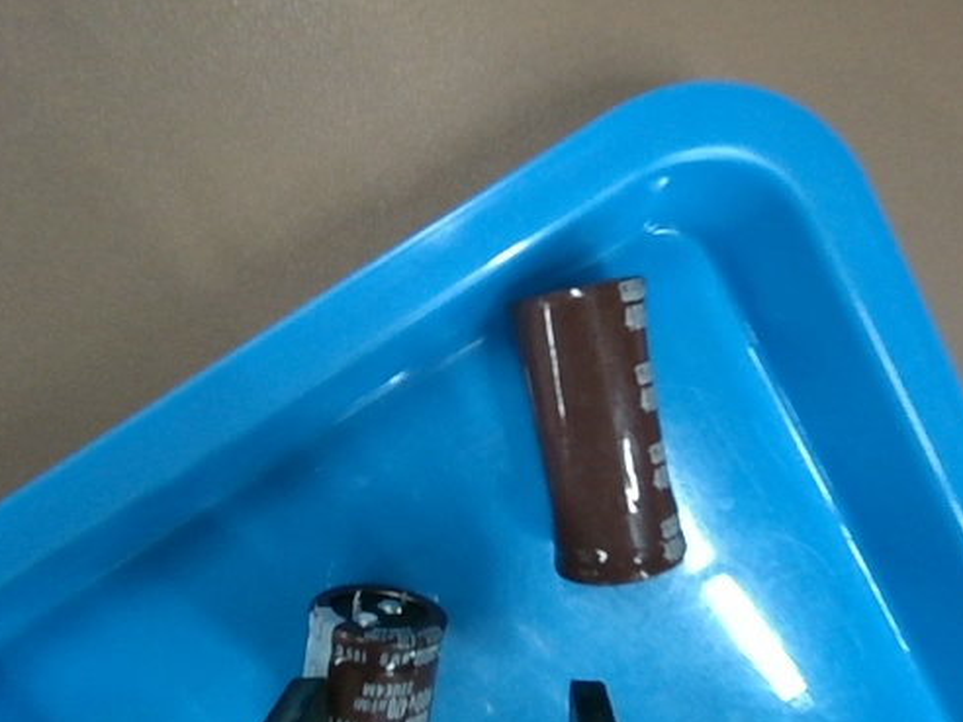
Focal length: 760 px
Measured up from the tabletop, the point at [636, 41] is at 0.0 cm.
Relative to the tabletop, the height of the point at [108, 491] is 3.3 cm.
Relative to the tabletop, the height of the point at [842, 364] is 2.1 cm.
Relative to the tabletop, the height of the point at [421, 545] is 0.0 cm.
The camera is 17.5 cm above the tabletop.
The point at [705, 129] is 3.2 cm above the tabletop.
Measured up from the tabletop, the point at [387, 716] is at 3.2 cm.
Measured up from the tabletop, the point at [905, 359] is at 3.3 cm.
